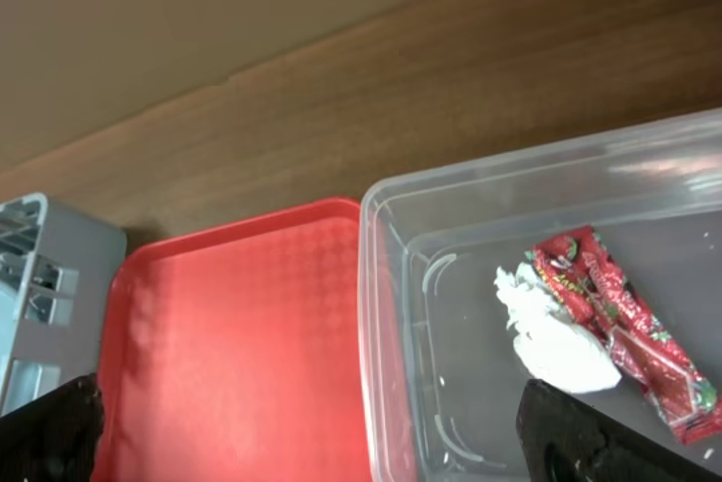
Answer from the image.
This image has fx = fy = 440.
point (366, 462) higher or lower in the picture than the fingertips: lower
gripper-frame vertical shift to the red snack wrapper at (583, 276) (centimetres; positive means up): -7
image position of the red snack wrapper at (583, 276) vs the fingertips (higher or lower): higher
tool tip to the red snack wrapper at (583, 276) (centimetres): 26
